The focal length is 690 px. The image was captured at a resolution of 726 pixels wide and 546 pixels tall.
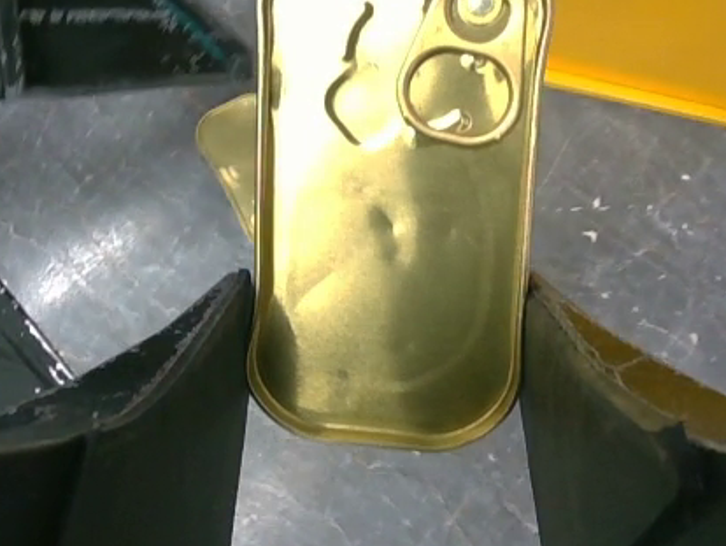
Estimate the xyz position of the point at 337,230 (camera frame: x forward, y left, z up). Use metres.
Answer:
(0.127, 0.005, 0.008)

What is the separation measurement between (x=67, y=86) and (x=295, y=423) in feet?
0.460

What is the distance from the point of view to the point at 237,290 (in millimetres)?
132

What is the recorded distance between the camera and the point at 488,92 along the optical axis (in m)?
0.120

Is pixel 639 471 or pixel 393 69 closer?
pixel 639 471

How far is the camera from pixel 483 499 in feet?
1.651

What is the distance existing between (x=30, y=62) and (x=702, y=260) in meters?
0.481

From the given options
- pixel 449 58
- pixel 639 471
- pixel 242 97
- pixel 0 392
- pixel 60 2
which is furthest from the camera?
pixel 0 392

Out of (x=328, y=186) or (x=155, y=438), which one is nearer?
(x=155, y=438)

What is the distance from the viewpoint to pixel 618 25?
1.306ft

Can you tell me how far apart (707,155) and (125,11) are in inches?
18.11

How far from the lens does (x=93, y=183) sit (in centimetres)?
48.6

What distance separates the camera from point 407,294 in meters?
0.127

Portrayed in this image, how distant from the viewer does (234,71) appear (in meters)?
0.241

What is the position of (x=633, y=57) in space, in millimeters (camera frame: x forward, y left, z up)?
(443, -183, 145)

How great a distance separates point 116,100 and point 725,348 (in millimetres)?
489

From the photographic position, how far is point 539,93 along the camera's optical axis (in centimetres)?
12.0

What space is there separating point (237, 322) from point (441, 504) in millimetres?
415

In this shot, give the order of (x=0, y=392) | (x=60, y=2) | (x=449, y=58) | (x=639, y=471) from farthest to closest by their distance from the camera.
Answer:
(x=0, y=392)
(x=60, y=2)
(x=449, y=58)
(x=639, y=471)

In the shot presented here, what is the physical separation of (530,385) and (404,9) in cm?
7.2

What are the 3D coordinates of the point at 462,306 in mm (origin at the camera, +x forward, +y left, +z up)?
(127, -18, -6)

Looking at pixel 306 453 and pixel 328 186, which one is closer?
pixel 328 186

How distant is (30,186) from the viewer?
483 millimetres
